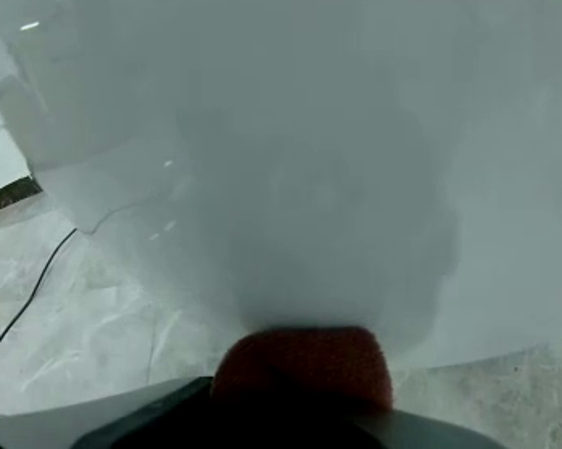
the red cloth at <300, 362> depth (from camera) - 8.5 centimeters
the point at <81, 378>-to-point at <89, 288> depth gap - 12.7 centimeters
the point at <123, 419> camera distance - 4.7 centimeters
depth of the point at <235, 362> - 8.4 centimeters
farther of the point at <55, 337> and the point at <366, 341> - The point at <55, 337>
